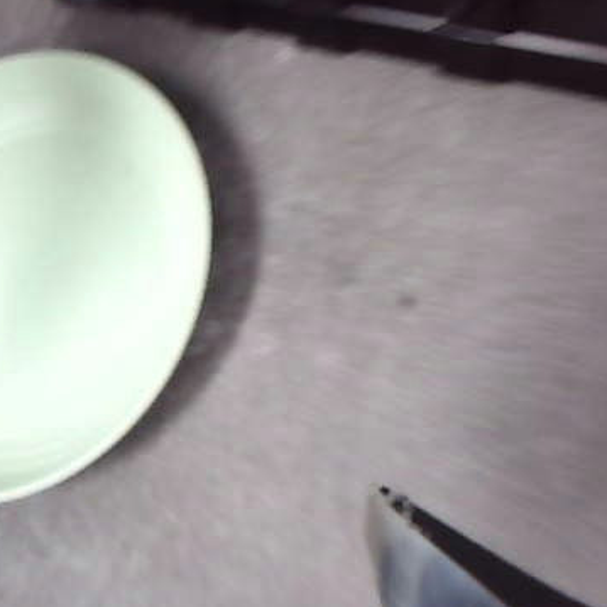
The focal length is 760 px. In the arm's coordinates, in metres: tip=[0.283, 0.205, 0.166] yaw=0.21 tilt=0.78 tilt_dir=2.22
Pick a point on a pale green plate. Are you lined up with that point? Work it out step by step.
Pale green plate: at (16, 259)
Spot straight below the gripper: (350, 558)
Gap right in the picture ≈ -0.143 m
Gap up in the picture ≈ 0.133 m
Picture right, in the arm's axes = (cos(yaw), sin(yaw)) = (cos(0.21), sin(0.21)) = (0.978, 0.208)
Picture up, in the arm's axes = (-sin(yaw), cos(yaw)) = (-0.208, 0.978)
Move = gap right × picture right + gap up × picture up = -0.143 × (0.978, 0.208) + 0.133 × (-0.208, 0.978) = (-0.168, 0.100) m
New position = tip + move = (0.283, 0.205) + (-0.168, 0.100) = (0.115, 0.305) m
Length of the move = √((-0.168)² + 0.100²) = 0.196 m
Lined up (within 0.02 m)? 0.196 ≥ 0.02, so no
